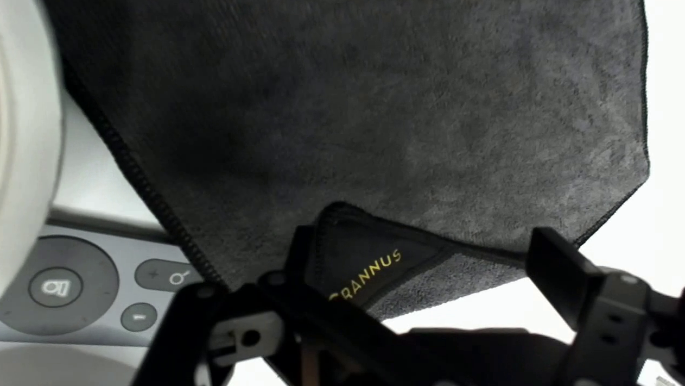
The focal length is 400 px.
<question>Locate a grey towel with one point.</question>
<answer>(375, 123)</answer>
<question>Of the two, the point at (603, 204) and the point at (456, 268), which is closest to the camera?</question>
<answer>the point at (456, 268)</answer>
